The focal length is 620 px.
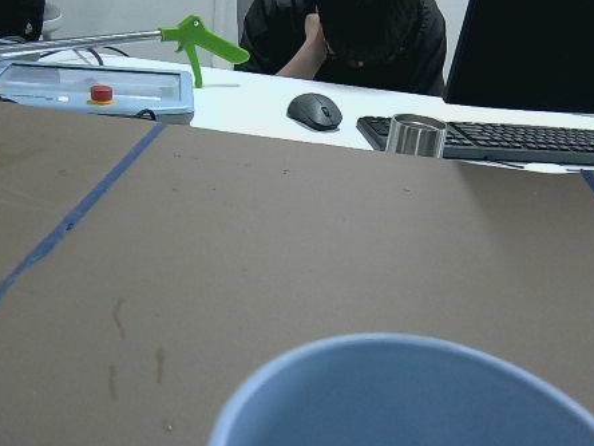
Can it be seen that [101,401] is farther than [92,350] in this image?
No

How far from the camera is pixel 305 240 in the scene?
40.8cm

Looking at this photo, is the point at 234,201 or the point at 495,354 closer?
the point at 495,354

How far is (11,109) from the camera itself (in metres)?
0.580

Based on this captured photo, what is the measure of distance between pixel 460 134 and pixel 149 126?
551 mm

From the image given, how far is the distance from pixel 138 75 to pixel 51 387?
0.829m

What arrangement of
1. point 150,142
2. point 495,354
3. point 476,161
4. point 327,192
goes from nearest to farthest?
point 495,354, point 327,192, point 150,142, point 476,161

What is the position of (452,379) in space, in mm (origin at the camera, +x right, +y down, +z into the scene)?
(39, 40, 155)

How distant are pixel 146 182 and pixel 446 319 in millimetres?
245

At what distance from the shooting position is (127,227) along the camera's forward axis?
39.9cm

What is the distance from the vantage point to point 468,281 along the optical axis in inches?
15.04

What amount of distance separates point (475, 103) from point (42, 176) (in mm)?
429

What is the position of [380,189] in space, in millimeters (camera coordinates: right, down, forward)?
(68, -27, 501)

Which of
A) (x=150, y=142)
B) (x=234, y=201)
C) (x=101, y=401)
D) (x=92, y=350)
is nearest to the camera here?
(x=101, y=401)

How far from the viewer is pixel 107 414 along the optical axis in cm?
25.2

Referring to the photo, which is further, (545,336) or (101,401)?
(545,336)

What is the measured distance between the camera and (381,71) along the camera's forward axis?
130.8 cm

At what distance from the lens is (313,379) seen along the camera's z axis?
0.507 feet

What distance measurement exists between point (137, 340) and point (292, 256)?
0.122 metres

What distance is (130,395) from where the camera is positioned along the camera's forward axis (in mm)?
263

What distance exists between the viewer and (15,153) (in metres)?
0.486

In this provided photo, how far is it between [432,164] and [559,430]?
0.447 metres

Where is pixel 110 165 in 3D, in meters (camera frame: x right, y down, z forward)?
(-0.145, -0.045, 0.486)
